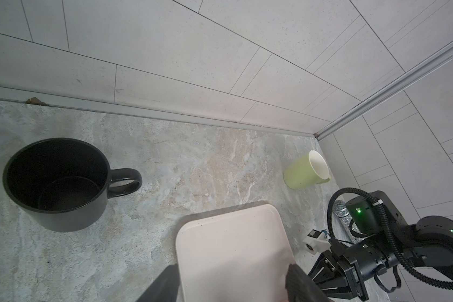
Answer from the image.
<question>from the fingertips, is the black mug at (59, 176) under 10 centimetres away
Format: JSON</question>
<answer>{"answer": false}</answer>
